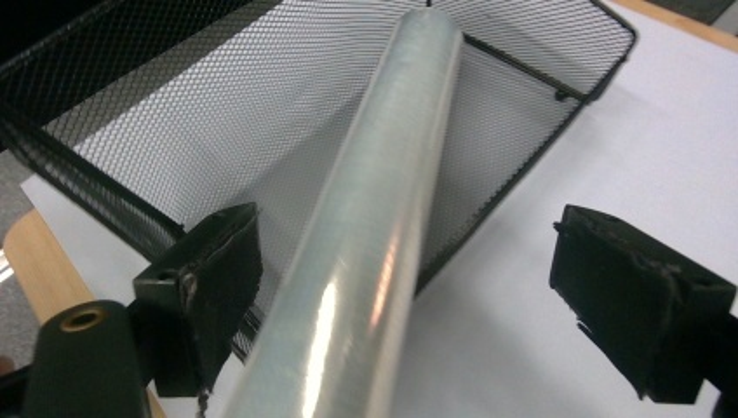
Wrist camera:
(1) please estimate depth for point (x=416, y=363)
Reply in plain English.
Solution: 9.4 inches from the camera.
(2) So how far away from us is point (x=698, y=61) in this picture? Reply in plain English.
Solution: Around 12.4 inches.
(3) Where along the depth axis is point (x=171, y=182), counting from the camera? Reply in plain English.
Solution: Somewhere near 12.4 inches.
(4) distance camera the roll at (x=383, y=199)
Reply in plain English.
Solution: Somewhere near 6.8 inches.
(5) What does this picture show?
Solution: A shiny, translucent roll leans in a black mesh basket on a white surface, with a gripper's two dark fingers on either side of the roll.
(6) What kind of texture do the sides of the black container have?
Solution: They have a fine mesh texture, like a woven metal grid.
